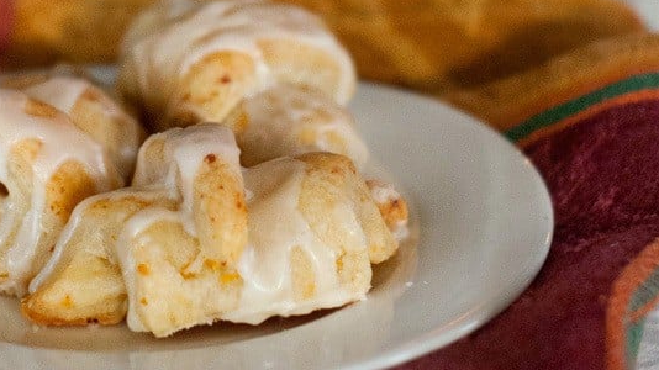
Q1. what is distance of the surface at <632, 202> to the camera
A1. ~25.5 in

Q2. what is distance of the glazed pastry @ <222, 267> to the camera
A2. ~22.7 in

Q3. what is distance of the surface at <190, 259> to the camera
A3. ~22.7 in

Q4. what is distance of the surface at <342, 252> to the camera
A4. ~23.1 in

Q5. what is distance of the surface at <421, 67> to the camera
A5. ~30.5 in

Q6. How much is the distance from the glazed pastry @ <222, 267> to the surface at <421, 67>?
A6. ~8.4 in

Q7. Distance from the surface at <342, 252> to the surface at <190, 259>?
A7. ~1.6 in

